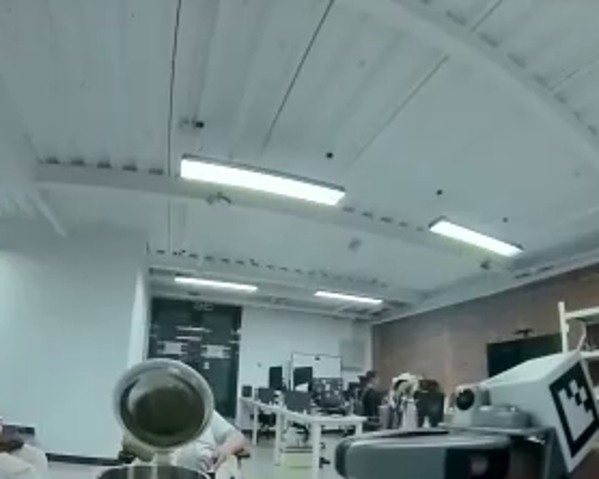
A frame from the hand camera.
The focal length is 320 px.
| the spot at pixel (432, 76)/the spot at pixel (479, 290) farther from lens | the spot at pixel (479, 290) |
| the spot at pixel (432, 76) to the spot at pixel (404, 96) dist | 0.23 m |
| the spot at pixel (404, 96) depth value | 2.17 m |
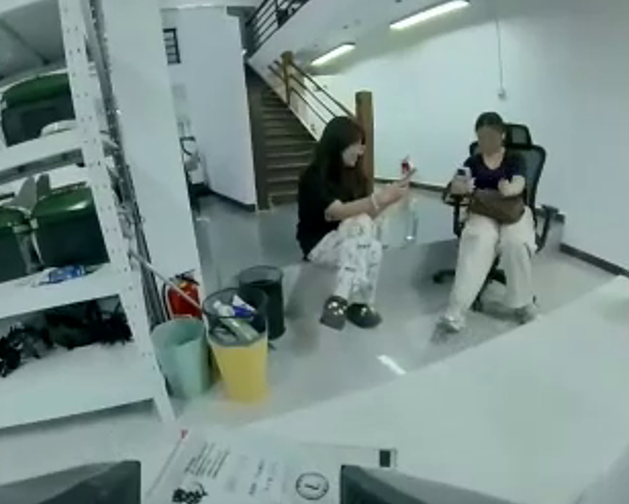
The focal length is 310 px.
| the spot at pixel (293, 380)/the spot at pixel (72, 462) farther from lens | the spot at pixel (293, 380) |
| the spot at pixel (205, 356) to the spot at pixel (411, 131) dist | 4.57 m |
| the spot at pixel (248, 327) depth value | 1.05 m |
